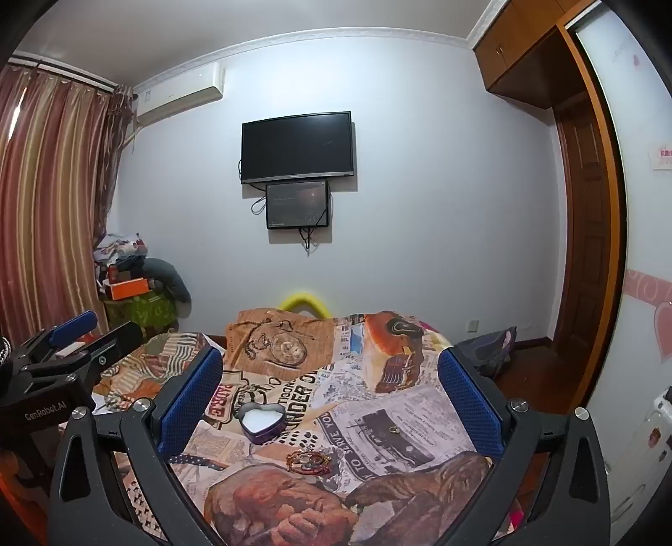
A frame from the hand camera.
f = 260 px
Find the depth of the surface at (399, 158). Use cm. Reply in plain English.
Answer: The distance from the camera to the surface at (399, 158) is 150.9 cm.
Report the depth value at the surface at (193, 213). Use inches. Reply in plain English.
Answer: In this image, the depth of the surface at (193, 213) is roughly 67.0 in.
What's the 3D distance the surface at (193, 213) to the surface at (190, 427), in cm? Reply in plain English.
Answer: The vector from the surface at (193, 213) to the surface at (190, 427) has a length of 195.3 cm.
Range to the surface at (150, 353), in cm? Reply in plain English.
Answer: The range from the camera to the surface at (150, 353) is 106.1 cm.
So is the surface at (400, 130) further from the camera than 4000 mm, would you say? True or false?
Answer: false
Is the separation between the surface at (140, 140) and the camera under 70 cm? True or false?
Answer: false
